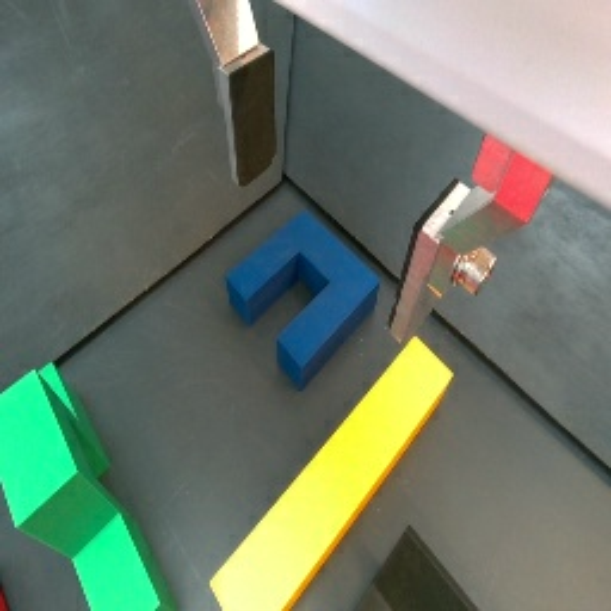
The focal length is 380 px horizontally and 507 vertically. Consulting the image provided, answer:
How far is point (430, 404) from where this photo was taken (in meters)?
0.273

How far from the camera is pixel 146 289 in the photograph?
35.9cm

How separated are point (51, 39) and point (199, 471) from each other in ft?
0.960

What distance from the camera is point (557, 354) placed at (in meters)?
0.301

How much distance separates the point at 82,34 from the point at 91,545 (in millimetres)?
307

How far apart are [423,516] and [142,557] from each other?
19.2 centimetres

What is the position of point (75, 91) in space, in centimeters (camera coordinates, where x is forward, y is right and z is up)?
(31.8, -19.2, 14.0)

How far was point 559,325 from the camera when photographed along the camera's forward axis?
30.0cm

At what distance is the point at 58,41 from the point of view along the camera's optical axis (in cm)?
31.0

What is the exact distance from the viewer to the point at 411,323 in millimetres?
131

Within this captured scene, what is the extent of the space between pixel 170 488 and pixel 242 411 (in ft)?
0.225

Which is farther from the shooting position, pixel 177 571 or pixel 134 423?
pixel 134 423

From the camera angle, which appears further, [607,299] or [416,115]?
[416,115]

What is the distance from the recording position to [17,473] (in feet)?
0.606

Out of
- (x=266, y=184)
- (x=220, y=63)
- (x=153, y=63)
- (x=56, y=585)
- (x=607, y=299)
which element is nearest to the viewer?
(x=220, y=63)

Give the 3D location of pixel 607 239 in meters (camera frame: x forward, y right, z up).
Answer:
(0.286, 0.239, 0.040)

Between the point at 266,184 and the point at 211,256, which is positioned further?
the point at 266,184

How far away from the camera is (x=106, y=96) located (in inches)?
13.04

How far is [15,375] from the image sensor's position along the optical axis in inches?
12.08

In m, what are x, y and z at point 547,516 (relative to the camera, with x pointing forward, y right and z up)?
(0.273, 0.184, -0.116)

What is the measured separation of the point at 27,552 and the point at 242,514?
0.490 ft

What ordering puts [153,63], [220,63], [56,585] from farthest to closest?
[153,63] > [56,585] > [220,63]

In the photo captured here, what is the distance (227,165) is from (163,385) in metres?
0.185
